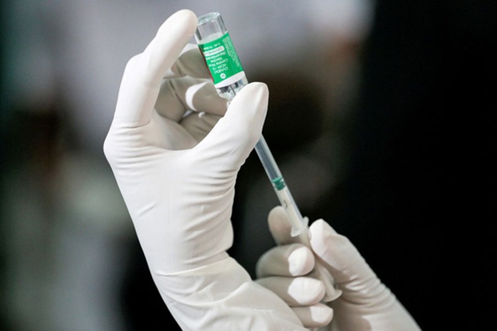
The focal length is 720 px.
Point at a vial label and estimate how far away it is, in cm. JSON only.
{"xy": [222, 61], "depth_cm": 34.3}
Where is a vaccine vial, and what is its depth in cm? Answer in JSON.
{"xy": [220, 55], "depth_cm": 34.2}
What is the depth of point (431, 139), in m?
0.466
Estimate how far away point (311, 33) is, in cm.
44.3
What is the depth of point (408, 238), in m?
0.474
